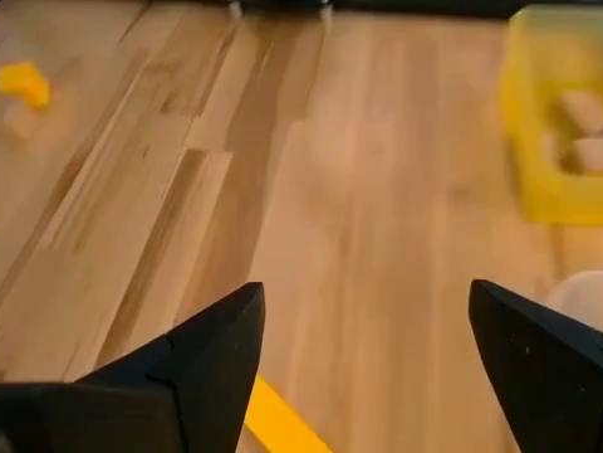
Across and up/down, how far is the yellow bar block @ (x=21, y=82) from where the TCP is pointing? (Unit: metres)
0.303 left; 0.050 up

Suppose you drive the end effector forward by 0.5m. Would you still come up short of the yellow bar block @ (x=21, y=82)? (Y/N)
N

